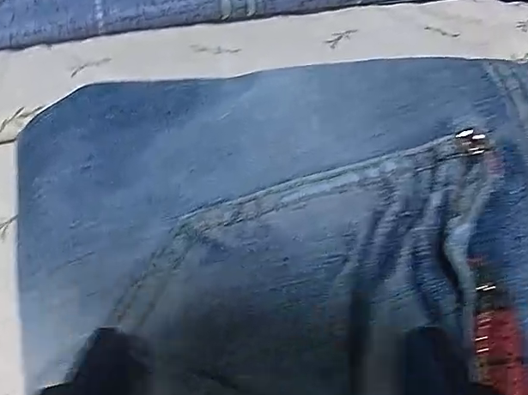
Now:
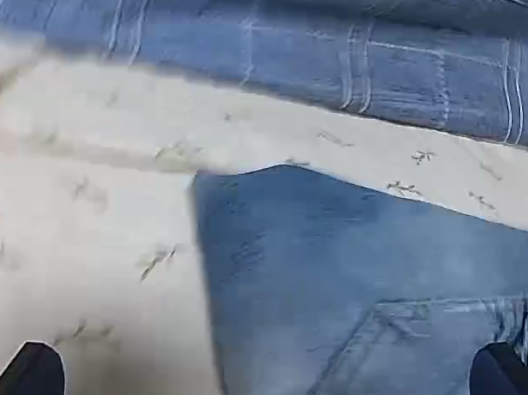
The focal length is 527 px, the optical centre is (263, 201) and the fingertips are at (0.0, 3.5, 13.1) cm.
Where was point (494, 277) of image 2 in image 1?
[372, 133]
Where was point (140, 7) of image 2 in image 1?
out of view
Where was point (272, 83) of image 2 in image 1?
[132, 17]
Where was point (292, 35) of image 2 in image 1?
out of view
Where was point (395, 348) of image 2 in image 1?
[206, 268]
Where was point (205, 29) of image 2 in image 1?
out of view
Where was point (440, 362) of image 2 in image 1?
[279, 275]
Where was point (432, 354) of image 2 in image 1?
[266, 265]
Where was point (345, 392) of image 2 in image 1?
[132, 342]
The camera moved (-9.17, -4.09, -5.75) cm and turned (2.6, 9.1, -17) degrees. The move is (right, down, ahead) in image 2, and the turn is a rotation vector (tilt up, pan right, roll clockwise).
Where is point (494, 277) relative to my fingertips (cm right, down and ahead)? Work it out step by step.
In image 1: (372, 133)
Lens distortion: too large to triangulate
Depth ≈ 21.8 cm
Right of the camera ≈ 10.4 cm
Down from the camera ≈ 3.4 cm
From the fingertips = (right, down, depth) - fingertips = (10.4, 3.4, 21.8) - (0.0, 3.5, 13.1) = (10.4, -0.1, 8.7) cm
Between the fingers? no
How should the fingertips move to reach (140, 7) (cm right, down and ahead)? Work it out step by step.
In image 1: out of view, so can't triangulate
Depth ≈ 29.9 cm
Right of the camera ≈ -7.5 cm
Down from the camera ≈ -11.8 cm
From the fingertips = (right, down, depth) - fingertips = (-7.5, -11.8, 29.9) - (0.0, 3.5, 13.1) = (-7.5, -15.3, 16.8) cm
Between the fingers? no
